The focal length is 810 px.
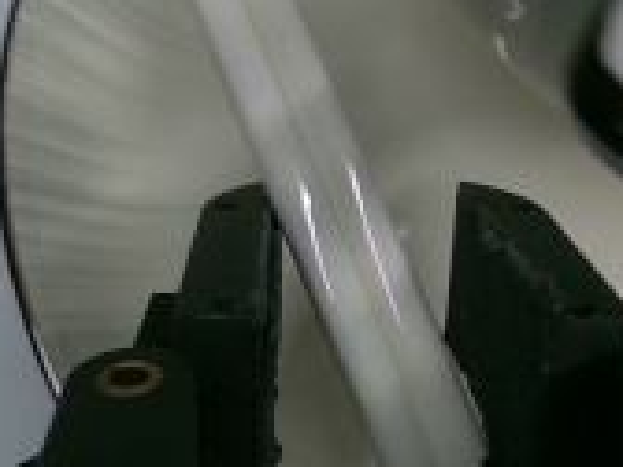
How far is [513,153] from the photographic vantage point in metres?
0.129

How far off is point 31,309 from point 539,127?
3.23 inches

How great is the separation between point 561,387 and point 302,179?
0.035 metres

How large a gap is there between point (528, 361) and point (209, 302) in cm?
3.0

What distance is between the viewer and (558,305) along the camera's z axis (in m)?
0.072

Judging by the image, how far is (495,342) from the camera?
3.23 inches

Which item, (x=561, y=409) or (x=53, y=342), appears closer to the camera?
(x=561, y=409)

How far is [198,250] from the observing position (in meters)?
0.084

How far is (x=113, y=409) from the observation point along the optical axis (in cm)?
6.4

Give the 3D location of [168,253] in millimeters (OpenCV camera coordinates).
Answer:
(-21, 3, 120)

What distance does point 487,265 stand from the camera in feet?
0.280

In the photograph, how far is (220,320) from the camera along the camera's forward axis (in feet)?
0.236

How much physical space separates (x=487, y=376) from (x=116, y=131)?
2.66 inches

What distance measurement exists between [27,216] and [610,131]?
3.25 inches

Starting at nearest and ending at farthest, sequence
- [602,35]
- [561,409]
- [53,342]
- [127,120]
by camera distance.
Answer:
[602,35] < [561,409] < [53,342] < [127,120]

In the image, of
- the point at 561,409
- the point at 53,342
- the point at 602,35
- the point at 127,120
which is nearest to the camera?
the point at 602,35

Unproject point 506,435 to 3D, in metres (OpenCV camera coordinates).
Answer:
(0.019, 0.019, 0.079)

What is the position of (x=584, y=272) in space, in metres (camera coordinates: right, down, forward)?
(0.026, 0.004, 0.077)

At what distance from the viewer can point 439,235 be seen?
12.2 centimetres

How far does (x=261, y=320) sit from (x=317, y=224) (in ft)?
0.060

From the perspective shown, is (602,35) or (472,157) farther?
(472,157)

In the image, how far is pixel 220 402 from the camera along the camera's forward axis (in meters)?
0.072

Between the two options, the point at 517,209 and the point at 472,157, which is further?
the point at 472,157
